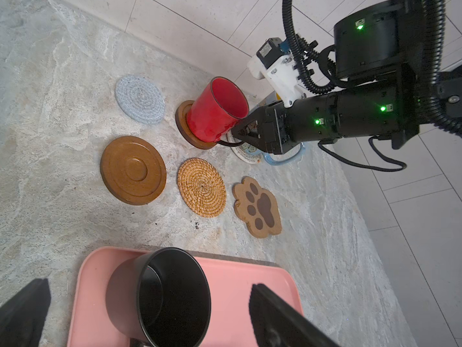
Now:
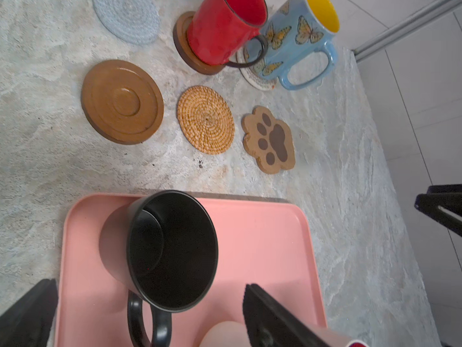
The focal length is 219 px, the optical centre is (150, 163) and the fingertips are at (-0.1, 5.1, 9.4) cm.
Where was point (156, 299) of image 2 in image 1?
[157, 346]
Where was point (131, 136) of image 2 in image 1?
[139, 198]
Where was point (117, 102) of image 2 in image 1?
[129, 169]
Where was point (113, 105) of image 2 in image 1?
[125, 171]
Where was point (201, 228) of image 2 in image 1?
[197, 284]
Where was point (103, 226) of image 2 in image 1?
[111, 277]
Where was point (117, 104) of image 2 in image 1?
[129, 171]
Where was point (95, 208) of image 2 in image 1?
[105, 260]
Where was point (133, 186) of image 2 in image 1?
[138, 242]
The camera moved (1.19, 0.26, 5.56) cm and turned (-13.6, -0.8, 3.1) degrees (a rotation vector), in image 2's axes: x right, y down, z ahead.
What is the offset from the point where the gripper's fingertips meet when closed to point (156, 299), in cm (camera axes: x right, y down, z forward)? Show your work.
In image 1: (157, 346)
Lens distortion: small, but non-square pixels can throw off triangulation
Estimated depth ~ 17.1 cm
Right of the camera ~ 0.5 cm
Down from the camera ~ 9.8 cm
Offset = (right, down, depth) - fingertips = (0.5, 9.8, 17.1) - (-0.1, 5.1, 9.4) = (0.6, 4.7, 7.7) cm
Between the fingers? no
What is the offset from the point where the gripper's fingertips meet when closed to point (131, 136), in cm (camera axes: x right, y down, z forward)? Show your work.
In image 1: (139, 198)
Lens distortion: small, but non-square pixels can throw off triangulation
Estimated depth ~ 27.6 cm
Right of the camera ~ -2.4 cm
Down from the camera ~ -3.2 cm
Offset = (right, down, depth) - fingertips = (-2.4, -3.2, 27.6) - (-0.1, 5.1, 9.4) = (-2.3, -8.3, 18.2) cm
Between the fingers? no
